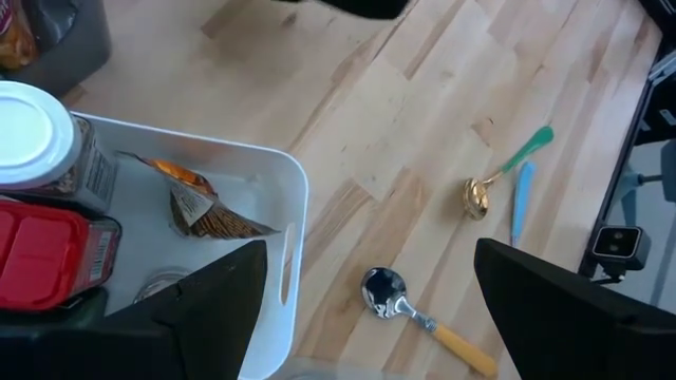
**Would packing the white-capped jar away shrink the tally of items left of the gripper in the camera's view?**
yes

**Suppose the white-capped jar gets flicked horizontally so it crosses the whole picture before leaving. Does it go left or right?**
right

